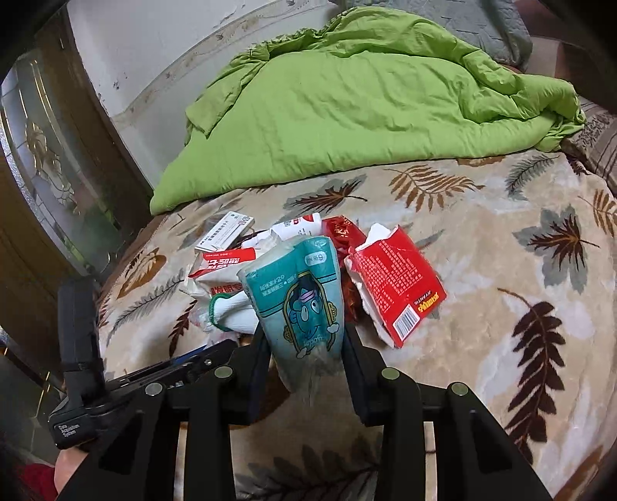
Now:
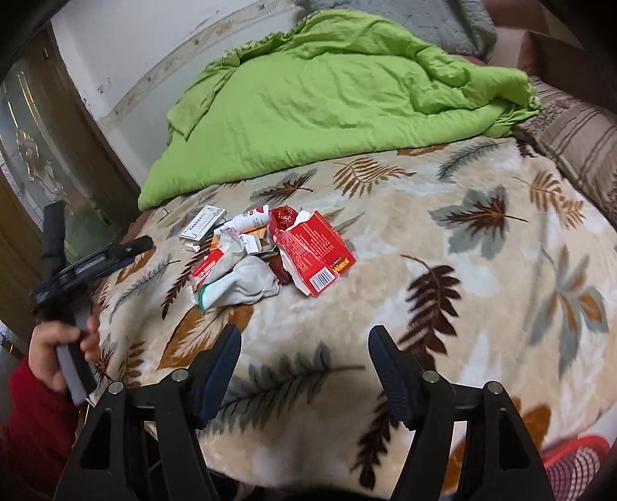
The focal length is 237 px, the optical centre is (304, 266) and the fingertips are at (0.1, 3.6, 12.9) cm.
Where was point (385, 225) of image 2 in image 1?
[473, 249]
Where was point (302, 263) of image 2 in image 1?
[382, 299]
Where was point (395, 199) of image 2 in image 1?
[477, 217]
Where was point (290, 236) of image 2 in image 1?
[363, 259]
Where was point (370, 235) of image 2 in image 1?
[459, 262]
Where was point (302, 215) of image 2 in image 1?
[377, 230]
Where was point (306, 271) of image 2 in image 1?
[387, 312]
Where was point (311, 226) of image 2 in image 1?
[393, 246]
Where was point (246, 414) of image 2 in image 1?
out of view
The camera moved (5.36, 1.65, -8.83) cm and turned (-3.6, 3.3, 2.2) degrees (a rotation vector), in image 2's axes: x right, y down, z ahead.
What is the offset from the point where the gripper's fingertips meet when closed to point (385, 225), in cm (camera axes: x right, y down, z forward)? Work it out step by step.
Same point in image 1: (473, 249)
Lens distortion: too large to triangulate
Estimated depth ≈ 28.8 cm
Right of the camera ≈ 10.3 cm
Down from the camera ≈ -5.3 cm
From the fingertips = (right, down, depth) - fingertips = (10.3, -5.3, 28.8) - (0.1, 3.6, 12.9) = (10.2, -8.9, 15.9) cm
Between the fingers? no
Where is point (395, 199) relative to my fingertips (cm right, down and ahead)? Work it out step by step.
Same point in image 1: (477, 217)
Lens distortion: too large to triangulate
Estimated depth ≈ 30.5 cm
Right of the camera ≈ 12.7 cm
Down from the camera ≈ -9.3 cm
From the fingertips = (right, down, depth) - fingertips = (12.7, -9.3, 30.5) - (0.1, 3.6, 12.9) = (12.6, -12.9, 17.6) cm
Between the fingers? no
